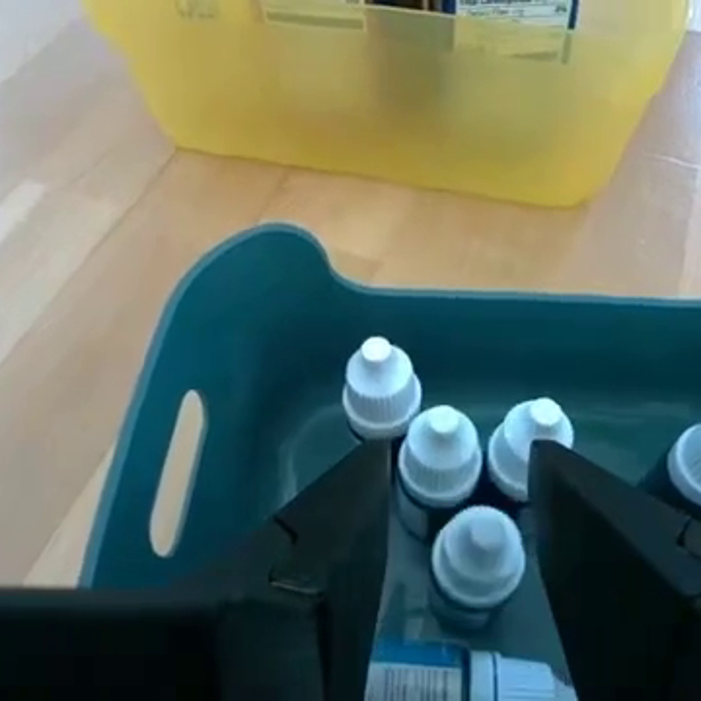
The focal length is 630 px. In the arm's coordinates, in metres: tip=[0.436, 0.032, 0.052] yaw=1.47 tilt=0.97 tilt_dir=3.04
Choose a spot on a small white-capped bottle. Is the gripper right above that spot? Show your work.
Small white-capped bottle: pixel (382, 396)
Spot straight below the gripper: (450, 505)
Gap right in the picture ≈ -0.013 m
Gap up in the picture ≈ 0.020 m
Picture right, in the arm's axes = (cos(yaw), sin(yaw)) = (cos(1.47), sin(1.47)) = (0.101, 0.995)
Picture up, in the arm's axes = (-sin(yaw), cos(yaw)) = (-0.995, 0.101)
Move = gap right * picture right + gap up * picture up = -0.013 * (0.101, 0.995) + 0.020 * (-0.995, 0.101) = (-0.021, -0.011) m
New position = tip + move = (0.436, 0.032) + (-0.021, -0.011) = (0.415, 0.021) m
Length of the move = sqrt((-0.021)^2 + (-0.011)^2) = 0.024 m
Lined up (within 0.02 m)? 0.024 >= 0.02, so no
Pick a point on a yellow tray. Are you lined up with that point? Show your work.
Yellow tray: pixel (421, 98)
Spot straight below the gripper: (450, 505)
Gap right in the picture ≈ -0.004 m
Gap up in the picture ≈ 0.134 m
Picture right, in the arm's axes = (cos(yaw), sin(yaw)) = (cos(1.47), sin(1.47)) = (0.101, 0.995)
Picture up, in the arm's axes = (-sin(yaw), cos(yaw)) = (-0.995, 0.101)
Move = gap right * picture right + gap up * picture up = -0.004 * (0.101, 0.995) + 0.134 * (-0.995, 0.101) = (-0.134, 0.010) m
New position = tip + move = (0.436, 0.032) + (-0.134, 0.010) = (0.302, 0.042) m
Length of the move = sqrt((-0.134)^2 + 0.010^2) = 0.134 m
Lined up (within 0.02 m)? 0.134 >= 0.02, so no
